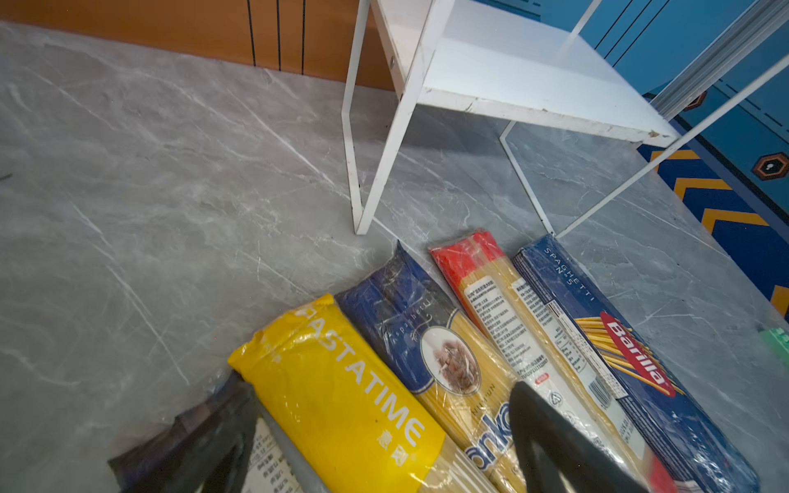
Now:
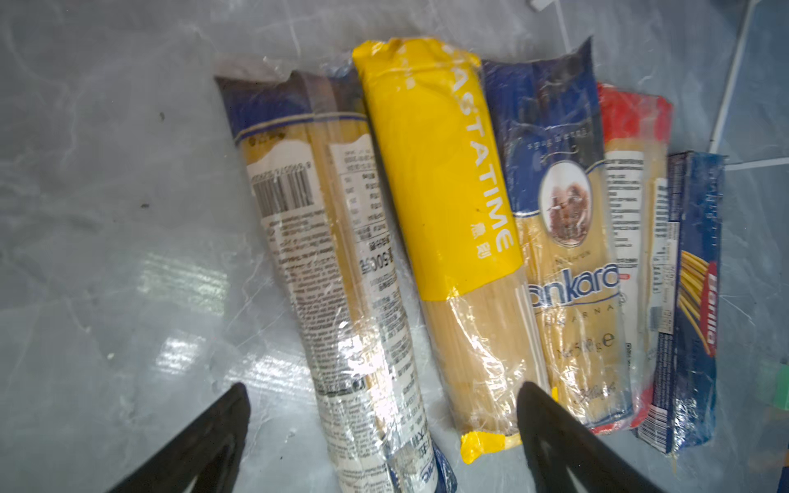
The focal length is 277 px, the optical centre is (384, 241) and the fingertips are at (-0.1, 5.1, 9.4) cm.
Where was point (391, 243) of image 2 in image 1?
out of view
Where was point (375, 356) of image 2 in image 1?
out of view
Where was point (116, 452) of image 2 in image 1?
out of view
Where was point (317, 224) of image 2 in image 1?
out of view
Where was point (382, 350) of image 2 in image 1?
out of view
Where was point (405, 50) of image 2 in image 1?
[266, 338]
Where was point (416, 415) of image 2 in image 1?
out of view
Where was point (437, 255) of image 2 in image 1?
[361, 487]
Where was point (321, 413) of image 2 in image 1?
out of view
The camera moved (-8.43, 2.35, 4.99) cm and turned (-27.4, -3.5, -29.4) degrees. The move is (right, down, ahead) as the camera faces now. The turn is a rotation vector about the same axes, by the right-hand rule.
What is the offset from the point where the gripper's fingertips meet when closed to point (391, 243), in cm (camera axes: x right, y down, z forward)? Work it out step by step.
Match in image 1: out of view, so can't triangulate
Estimated depth ~ 19.3 cm
Right of the camera = (x - centre x) * depth / focal length = (391 - 384) * 19.3 / 277 = 0.5 cm
Down from the camera = (y - centre y) * depth / focal length = (243 - 241) * 19.3 / 277 = 0.1 cm
From the fingertips = (right, down, depth) - fingertips = (0.5, 0.1, 19.3) - (-0.1, 5.1, 9.4) = (0.6, -5.0, 9.9) cm
If I closed now, would that point be between the fingertips? no
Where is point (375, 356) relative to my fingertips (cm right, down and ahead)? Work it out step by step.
Match in image 1: out of view, so can't triangulate
Estimated depth ~ 15.6 cm
Right of the camera ~ -0.5 cm
Down from the camera ~ 6.0 cm
From the fingertips = (right, down, depth) - fingertips = (-0.5, 6.0, 15.6) - (-0.1, 5.1, 9.4) = (-0.4, 0.9, 6.2) cm
If I closed now, would that point be between the fingertips? no
